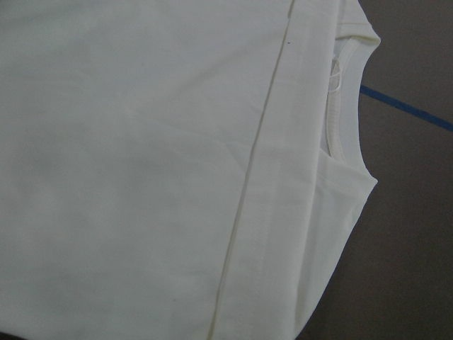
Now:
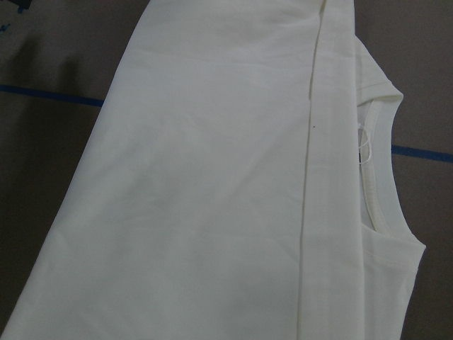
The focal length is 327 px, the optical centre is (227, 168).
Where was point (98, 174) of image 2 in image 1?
[17, 22]
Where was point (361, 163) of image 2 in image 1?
[329, 91]
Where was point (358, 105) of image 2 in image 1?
[336, 38]
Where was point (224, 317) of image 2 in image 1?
[149, 210]
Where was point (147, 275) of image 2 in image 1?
[59, 147]
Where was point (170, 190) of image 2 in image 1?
[109, 63]
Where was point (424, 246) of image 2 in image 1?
[376, 181]
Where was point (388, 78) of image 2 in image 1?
[368, 22]
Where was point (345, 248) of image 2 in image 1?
[299, 166]
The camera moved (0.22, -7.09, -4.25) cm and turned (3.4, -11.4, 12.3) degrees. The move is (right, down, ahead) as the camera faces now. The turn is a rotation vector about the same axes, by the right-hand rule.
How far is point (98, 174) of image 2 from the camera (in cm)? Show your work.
In image 1: (17, 22)
Lens distortion: small
With the camera's turn undone = (17, 22) rotated by (-3.4, 11.4, -12.3) degrees = (82, 94)
Shift in y = 94 - 174 = -80 px
Pixels from centre = 94 - 168 = -74 px
Depth = (focal length * move down - pixels from centre * move ahead) / shift = (327 * (-7.09) - (-74) * (-4.25)) / (-80) = (-2318.43 - 314.5) / (-80) = -2632.93 / (-80) = 32.9 cm
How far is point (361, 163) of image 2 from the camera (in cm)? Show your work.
In image 1: (329, 91)
Lens distortion: small
With the camera's turn undone = (329, 91) rotated by (-3.4, 11.4, -12.3) degrees = (385, 77)
Shift in y = 77 - 163 = -86 px
Pixels from centre = 77 - 168 = -91 px
Depth = (focal length * move down - pixels from centre * move ahead) / shift = (327 * (-7.09) - (-91) * (-4.25)) / (-86) = (-2318.43 - 386.75) / (-86) = -2705.18 / (-86) = 31.5 cm
